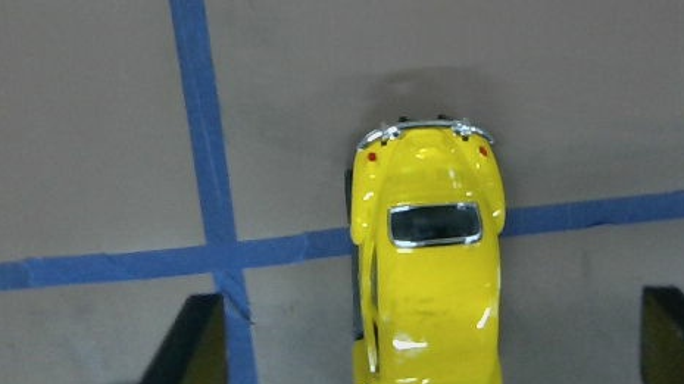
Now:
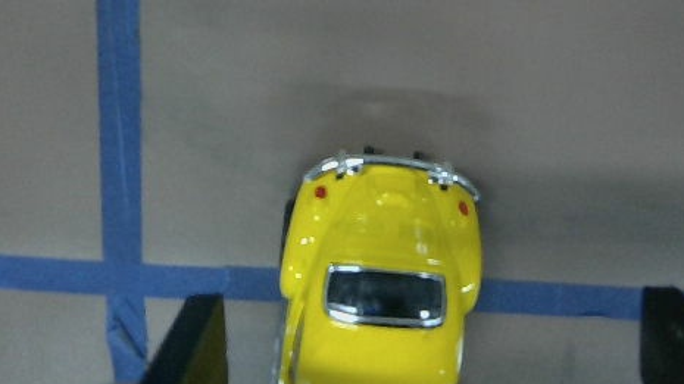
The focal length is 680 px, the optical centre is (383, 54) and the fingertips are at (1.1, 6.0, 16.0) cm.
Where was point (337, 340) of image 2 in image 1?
[404, 261]
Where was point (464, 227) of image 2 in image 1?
[485, 165]
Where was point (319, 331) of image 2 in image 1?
[390, 258]
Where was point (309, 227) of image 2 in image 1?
[368, 184]
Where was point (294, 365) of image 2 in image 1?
[375, 291]
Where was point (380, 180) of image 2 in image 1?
[416, 139]
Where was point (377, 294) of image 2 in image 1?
[428, 225]
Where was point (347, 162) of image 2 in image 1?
[389, 130]
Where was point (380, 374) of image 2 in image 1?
[440, 281]
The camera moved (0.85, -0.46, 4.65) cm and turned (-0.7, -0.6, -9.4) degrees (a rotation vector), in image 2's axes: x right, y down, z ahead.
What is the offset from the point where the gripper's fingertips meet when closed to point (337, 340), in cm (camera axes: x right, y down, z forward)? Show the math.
Match in image 1: (404, 261)
Lens distortion: small
Corrected for the turn = (404, 261) rotated by (0.7, 0.6, 9.4) degrees = (378, 253)
Parallax in y = 253 − 340 = -87 px
Pixels from centre = 253 − 54 = 199 px
Depth = (focal length × move down − pixels from centre × move ahead) / parallax = (680 × (-0.46) − 199 × 4.65) / (-87) = (-312.8 − 925.35) / (-87) = -1238.15 / (-87) = 14.2 cm
Right of the camera = (x − centre x) × depth / focal length = (337 − 383) × 14.2 / 680 = -1.0 cm
Down from the camera = (y − centre y) × depth / focal length = (340 − 54) × 14.2 / 680 = 6.0 cm
From the fingertips = (right, down, depth) − fingertips = (-1.0, 6.0, 14.2) − (1.1, 6.0, 16.0) = (-2.1, 0.0, -1.8) cm
Between the fingers? maybe
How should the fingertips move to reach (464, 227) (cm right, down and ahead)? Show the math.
Match in image 1: (485, 165)
Lens distortion: small
Corrected for the turn = (485, 165) rotated by (0.7, 0.6, 9.4) degrees = (473, 172)
Parallax in y = 172 − 227 = -55 px
Pixels from centre = 172 − 54 = 118 px
Depth = (focal length × move down − pixels from centre × move ahead) / parallax = (680 × (-0.46) − 118 × 4.65) / (-55) = (-312.8 − 548.7) / (-55) = -861.5 / (-55) = 15.7 cm
Right of the camera = (x − centre x) × depth / focal length = (464 − 383) × 15.7 / 680 = 1.9 cm
Down from the camera = (y − centre y) × depth / focal length = (227 − 54) × 15.7 / 680 = 4.0 cm
From the fingertips = (right, down, depth) − fingertips = (1.9, 4.0, 15.7) − (1.1, 6.0, 16.0) = (0.8, -2.0, -0.3) cm
Between the fingers? no
